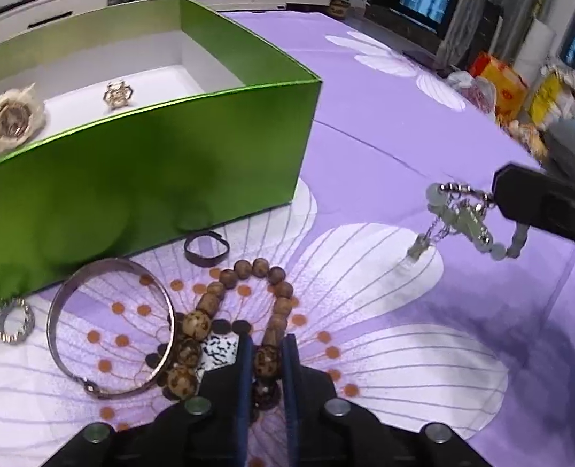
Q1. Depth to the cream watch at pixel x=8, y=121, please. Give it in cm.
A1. 15.9 centimeters

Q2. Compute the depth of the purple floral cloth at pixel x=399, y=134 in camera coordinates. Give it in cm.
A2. 25.6 centimeters

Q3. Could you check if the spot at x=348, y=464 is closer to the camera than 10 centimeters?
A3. yes

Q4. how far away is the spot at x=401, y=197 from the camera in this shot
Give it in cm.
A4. 20.4 centimeters

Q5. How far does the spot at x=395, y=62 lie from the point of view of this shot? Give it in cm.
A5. 38.5 centimeters

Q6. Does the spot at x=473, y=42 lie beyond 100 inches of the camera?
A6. no

